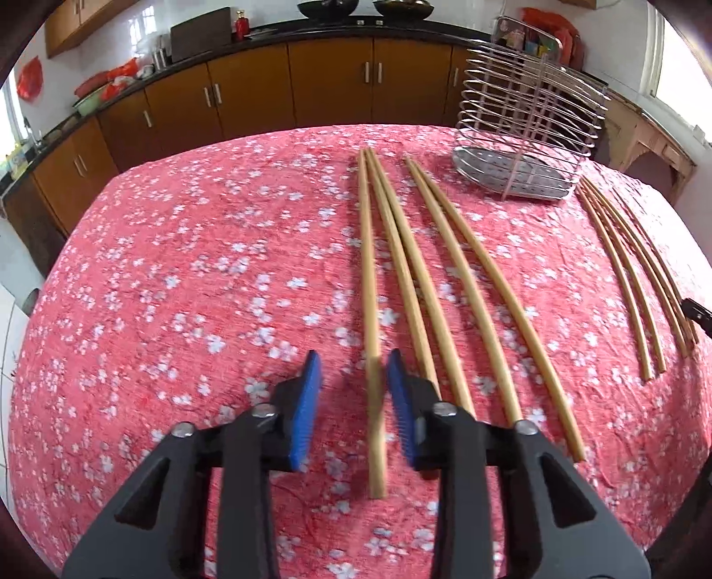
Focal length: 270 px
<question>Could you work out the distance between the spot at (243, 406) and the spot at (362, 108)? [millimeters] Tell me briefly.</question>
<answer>Straight line: 1376 mm.</answer>
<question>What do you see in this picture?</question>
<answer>Several wooden sticks and a metal wire rack lie on a table with a red floral cloth, with gripper jaws in front and kitchen cabinets behind.</answer>
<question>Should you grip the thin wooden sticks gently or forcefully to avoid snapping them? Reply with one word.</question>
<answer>Gently</answer>
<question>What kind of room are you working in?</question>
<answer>You are in a kitchen.</answer>
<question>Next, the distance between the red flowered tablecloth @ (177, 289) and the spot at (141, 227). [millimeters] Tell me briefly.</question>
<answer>Around 110 mm.</answer>
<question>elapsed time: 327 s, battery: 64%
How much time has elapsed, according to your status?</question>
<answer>The elapsed time is 327 seconds.</answer>
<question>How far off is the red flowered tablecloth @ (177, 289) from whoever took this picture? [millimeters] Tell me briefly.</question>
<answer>Looks like 155 mm.</answer>
